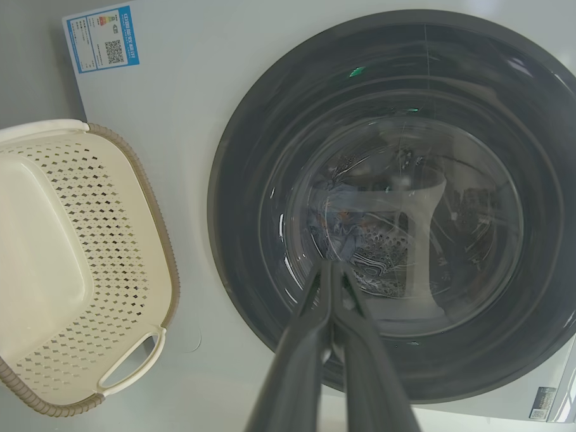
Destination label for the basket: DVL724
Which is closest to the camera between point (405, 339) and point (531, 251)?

Point (531, 251)

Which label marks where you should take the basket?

DVL724

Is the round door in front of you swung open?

no, it's closed

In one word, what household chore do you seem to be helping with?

laundry

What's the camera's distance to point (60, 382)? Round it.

15 inches

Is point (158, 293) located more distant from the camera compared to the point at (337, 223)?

Yes

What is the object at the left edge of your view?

a cream plastic basket

